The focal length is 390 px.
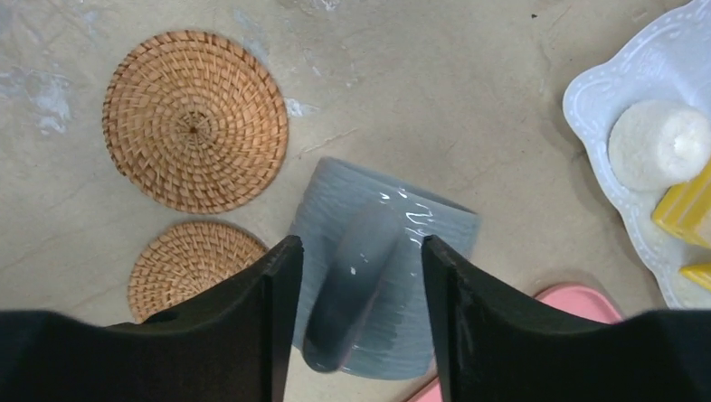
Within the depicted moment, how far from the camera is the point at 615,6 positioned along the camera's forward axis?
235 millimetres

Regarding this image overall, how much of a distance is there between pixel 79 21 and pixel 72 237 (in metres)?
0.129

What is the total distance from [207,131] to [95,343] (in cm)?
21.2

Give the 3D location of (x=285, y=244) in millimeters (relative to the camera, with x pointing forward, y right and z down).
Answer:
(130, -23, 14)

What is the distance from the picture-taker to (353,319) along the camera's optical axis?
0.506 ft

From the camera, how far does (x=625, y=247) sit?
274 millimetres

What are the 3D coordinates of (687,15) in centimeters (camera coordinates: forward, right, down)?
(22.2, 19.5, -10.9)

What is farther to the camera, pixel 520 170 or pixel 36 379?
pixel 520 170

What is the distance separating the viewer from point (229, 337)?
0.069 m

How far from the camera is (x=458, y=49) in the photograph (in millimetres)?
236

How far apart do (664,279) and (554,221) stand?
0.088 metres

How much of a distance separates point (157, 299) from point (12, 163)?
0.385 ft

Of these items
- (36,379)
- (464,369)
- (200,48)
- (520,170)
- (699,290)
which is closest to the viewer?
(36,379)

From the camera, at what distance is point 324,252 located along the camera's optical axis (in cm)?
17.8

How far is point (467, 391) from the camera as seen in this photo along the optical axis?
82 mm

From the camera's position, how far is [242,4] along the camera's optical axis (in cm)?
22.5

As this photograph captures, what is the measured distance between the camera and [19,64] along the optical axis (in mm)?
226

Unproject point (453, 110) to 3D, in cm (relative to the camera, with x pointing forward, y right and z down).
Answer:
(24.5, 6.2, -5.7)

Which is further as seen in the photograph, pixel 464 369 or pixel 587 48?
pixel 587 48

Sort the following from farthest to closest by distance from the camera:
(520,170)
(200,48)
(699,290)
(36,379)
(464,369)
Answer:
(699,290) → (520,170) → (200,48) → (464,369) → (36,379)

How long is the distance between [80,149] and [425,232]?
21.2cm

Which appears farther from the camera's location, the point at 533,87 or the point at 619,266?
the point at 619,266

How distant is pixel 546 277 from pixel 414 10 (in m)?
0.201
